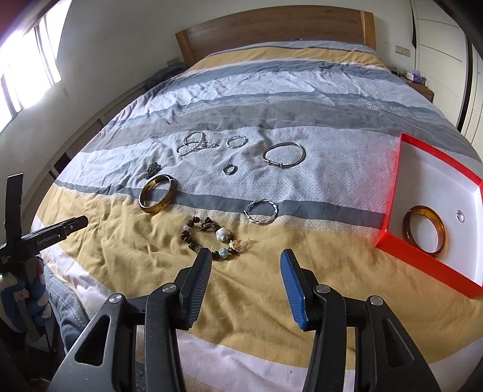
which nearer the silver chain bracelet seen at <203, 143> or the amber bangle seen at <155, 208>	The amber bangle
